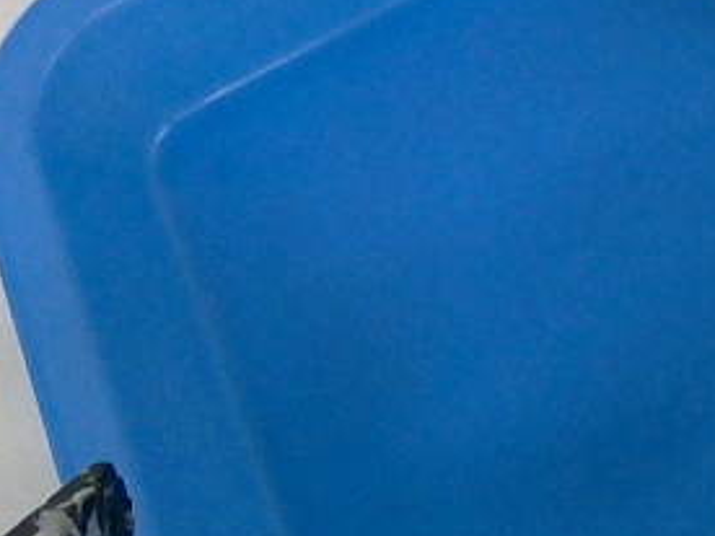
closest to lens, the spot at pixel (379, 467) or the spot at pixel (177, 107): the spot at pixel (379, 467)
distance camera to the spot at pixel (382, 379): 0.20 m
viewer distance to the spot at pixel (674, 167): 0.19 m
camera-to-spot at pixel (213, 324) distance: 0.21 m
